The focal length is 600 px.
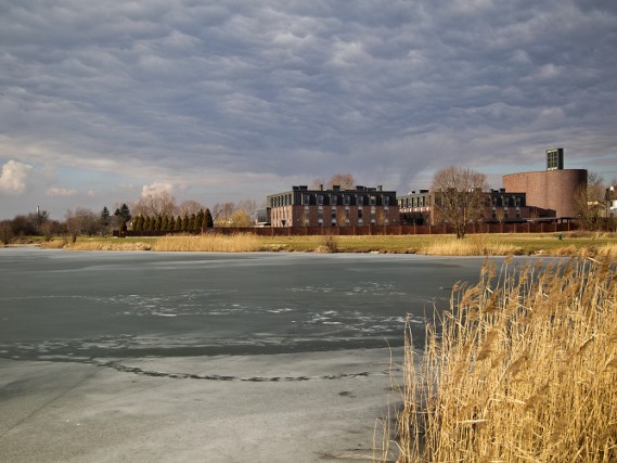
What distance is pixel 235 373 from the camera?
7348mm

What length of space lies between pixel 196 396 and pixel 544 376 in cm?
349

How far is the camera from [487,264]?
639 cm

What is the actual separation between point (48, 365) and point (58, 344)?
154 centimetres

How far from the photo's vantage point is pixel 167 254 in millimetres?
41715

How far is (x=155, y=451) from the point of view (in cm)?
485

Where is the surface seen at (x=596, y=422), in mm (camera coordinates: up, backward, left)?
(-1567, -4842, -2368)

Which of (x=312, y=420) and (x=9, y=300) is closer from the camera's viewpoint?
(x=312, y=420)

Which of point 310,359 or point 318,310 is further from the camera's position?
point 318,310

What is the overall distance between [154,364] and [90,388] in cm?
122

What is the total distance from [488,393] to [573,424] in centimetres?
76

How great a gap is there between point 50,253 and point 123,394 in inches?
1738

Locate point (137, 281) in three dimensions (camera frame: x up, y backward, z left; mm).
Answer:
(-1703, -20440, 5839)

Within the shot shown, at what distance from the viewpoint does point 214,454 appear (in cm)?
479

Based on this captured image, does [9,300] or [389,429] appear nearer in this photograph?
[389,429]

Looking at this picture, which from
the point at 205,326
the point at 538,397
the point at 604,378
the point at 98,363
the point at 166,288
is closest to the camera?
the point at 538,397

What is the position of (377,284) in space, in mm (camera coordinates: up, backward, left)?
(-1661, -18552, -2168)

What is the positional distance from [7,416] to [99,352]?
2.83 meters

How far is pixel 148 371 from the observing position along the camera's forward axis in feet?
24.5

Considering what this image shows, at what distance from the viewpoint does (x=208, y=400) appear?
619cm

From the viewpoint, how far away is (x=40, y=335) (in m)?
10.0

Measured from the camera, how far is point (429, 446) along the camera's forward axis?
178 inches

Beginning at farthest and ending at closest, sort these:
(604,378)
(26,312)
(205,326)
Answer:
1. (26,312)
2. (205,326)
3. (604,378)
